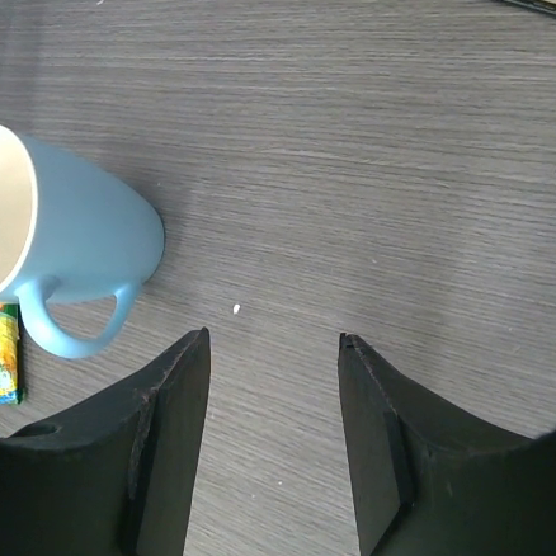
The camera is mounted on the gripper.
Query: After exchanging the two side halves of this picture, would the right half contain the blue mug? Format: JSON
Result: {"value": "yes"}
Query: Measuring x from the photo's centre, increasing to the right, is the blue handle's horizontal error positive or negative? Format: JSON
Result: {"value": "negative"}
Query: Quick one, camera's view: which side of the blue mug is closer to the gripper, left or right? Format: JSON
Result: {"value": "right"}
